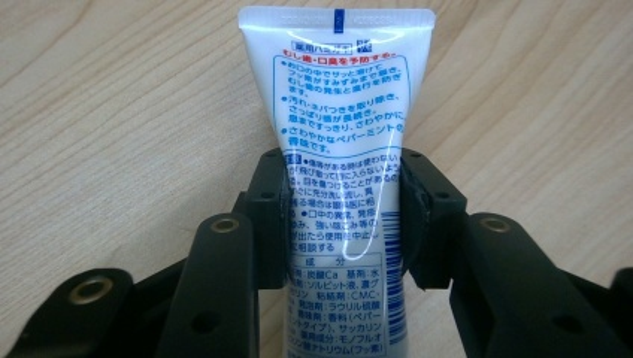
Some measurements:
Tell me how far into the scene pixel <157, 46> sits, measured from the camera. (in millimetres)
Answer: 135
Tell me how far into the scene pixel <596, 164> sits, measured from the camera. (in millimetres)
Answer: 138
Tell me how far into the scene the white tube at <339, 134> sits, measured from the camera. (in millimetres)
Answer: 88
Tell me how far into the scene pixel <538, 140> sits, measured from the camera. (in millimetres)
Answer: 138
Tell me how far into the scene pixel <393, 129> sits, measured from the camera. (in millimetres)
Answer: 89
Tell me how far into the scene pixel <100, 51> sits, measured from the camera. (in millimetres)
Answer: 133
